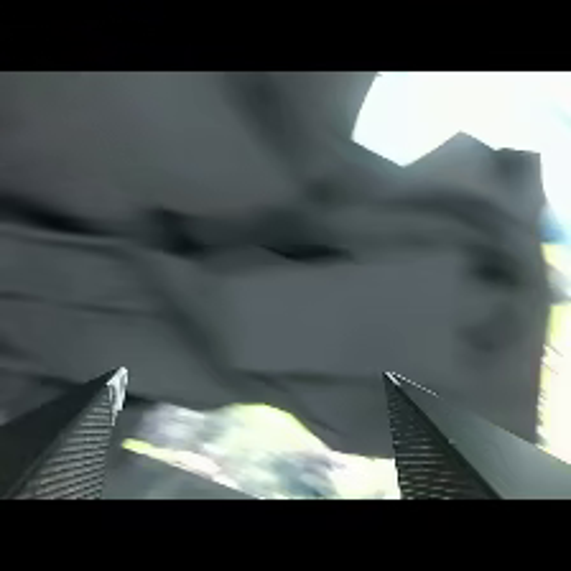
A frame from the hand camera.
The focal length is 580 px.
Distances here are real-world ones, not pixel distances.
how far the spot at 536,200 from the spot at 156,401
Round it. -> 29 centimetres
Is the spot at 266,340 less than 22 centimetres out from the lens? Return a boolean. -> False
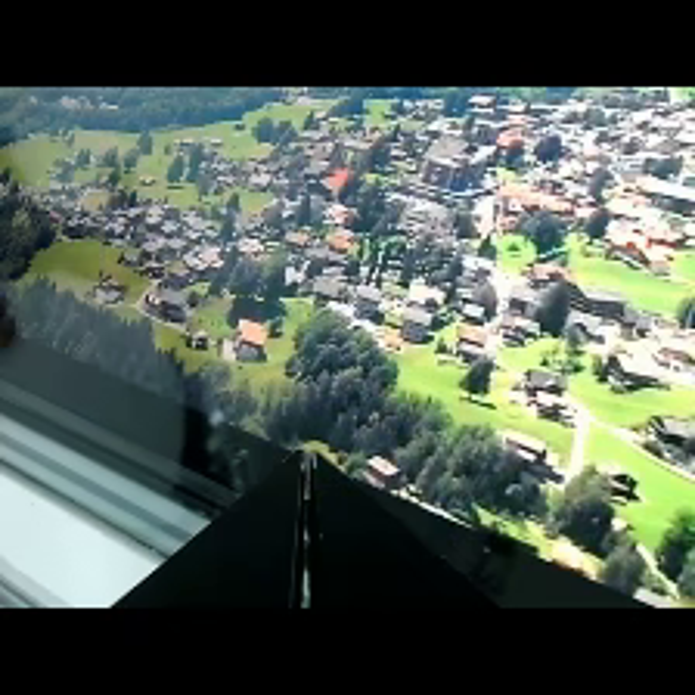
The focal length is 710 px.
how far the spot at 690,290 from the spot at 591,547
Round it. -> 14 centimetres
Is the spot at 687,522 less than 50 centimetres out from the lens? Return a boolean. -> True
